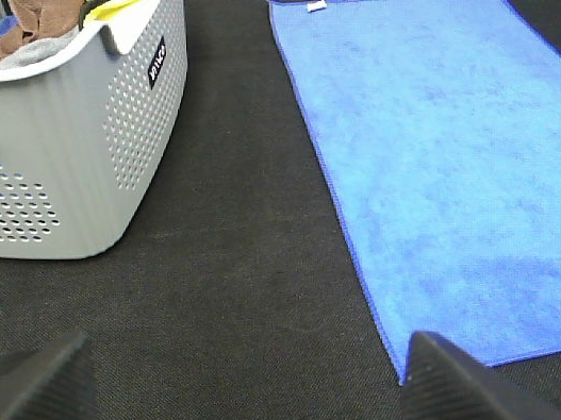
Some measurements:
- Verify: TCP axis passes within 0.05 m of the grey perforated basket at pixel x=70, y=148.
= no
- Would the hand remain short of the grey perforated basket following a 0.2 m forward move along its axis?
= yes
